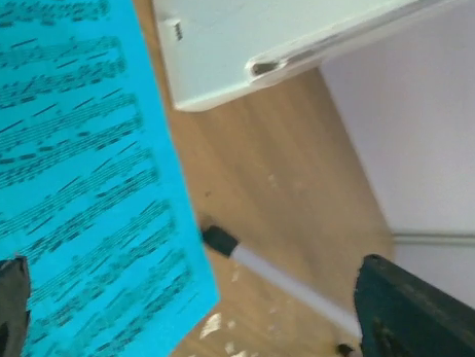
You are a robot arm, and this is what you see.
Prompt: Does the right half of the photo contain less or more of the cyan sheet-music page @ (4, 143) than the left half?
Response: less

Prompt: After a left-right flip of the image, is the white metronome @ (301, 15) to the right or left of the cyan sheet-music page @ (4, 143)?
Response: left

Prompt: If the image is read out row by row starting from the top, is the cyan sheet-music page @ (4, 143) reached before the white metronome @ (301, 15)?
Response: no

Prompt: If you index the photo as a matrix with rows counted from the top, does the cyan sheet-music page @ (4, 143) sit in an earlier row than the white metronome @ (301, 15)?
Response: no

